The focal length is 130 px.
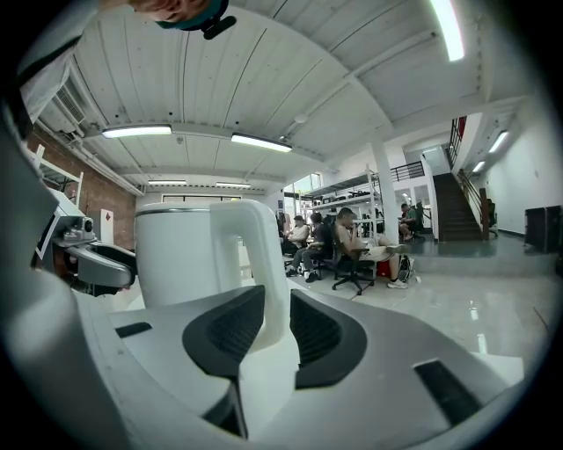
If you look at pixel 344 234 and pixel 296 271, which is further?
pixel 296 271

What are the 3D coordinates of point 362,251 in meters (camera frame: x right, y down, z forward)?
(0.877, 0.258, 1.264)

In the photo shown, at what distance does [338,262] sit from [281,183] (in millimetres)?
2804

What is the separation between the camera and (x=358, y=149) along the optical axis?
1.953m

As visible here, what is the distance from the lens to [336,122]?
154.6 cm

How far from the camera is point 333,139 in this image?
76.93 inches

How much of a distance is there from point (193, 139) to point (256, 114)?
112.2cm

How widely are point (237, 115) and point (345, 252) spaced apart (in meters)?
2.166

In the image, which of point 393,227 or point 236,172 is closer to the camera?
point 393,227

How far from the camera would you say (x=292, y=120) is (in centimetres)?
155.0

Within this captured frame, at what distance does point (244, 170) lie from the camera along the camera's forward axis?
301.6cm

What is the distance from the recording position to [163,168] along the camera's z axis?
220.6 centimetres

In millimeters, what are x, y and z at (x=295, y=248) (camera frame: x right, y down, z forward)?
(257, 371, 2331)

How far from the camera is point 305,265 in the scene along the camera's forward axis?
1773 mm

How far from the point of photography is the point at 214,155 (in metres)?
2.221

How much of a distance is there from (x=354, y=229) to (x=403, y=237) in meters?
2.322

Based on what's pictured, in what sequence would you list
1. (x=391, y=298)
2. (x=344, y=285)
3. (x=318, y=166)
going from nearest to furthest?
(x=391, y=298)
(x=344, y=285)
(x=318, y=166)
